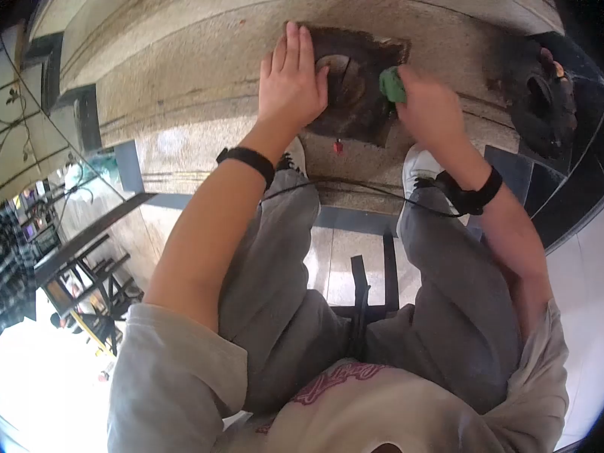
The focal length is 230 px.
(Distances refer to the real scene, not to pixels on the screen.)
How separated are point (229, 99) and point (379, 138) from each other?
314 millimetres

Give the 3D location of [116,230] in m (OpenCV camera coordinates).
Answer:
(-1.566, 0.021, 1.499)

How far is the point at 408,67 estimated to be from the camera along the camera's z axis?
220 millimetres

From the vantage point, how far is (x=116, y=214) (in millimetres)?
824

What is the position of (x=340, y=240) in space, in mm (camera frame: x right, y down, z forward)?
(159, 55, 949)

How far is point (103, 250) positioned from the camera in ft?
5.682

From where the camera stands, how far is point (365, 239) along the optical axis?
2.998ft

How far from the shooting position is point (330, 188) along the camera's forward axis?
624 millimetres

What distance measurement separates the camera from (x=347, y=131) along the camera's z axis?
35.4cm

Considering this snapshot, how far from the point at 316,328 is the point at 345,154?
44.6 cm

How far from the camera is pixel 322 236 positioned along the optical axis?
95.7cm

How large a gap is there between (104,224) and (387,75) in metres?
1.169

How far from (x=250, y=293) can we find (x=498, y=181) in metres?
0.335

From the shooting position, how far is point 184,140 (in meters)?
0.679

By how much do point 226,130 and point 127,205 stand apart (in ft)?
2.105

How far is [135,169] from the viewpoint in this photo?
2.609ft

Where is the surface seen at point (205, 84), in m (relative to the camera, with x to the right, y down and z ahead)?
(-0.211, -0.318, 0.412)
